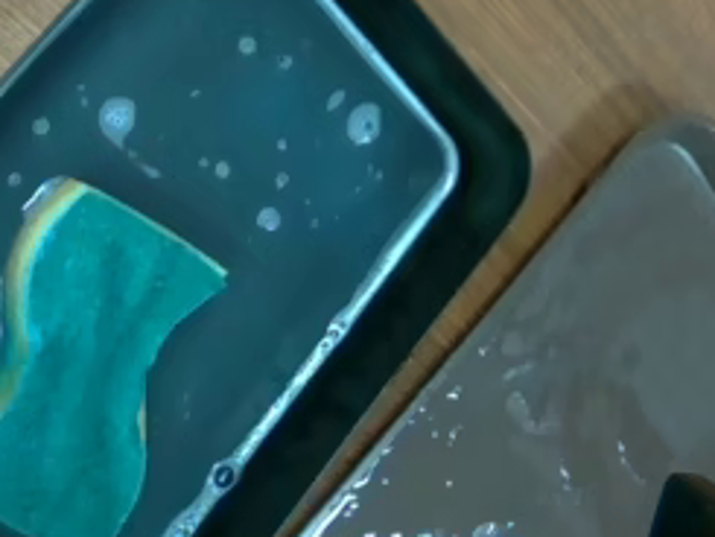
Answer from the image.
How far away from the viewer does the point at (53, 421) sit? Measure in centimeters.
Its depth is about 33.9 cm.
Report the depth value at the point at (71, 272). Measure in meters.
0.333 m.
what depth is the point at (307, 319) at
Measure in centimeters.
Around 38.9 cm.
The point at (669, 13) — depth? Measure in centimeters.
Estimated at 48.0 cm.
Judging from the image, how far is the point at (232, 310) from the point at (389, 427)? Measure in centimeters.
They're about 9.5 cm apart.
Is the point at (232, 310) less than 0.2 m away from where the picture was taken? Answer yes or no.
No
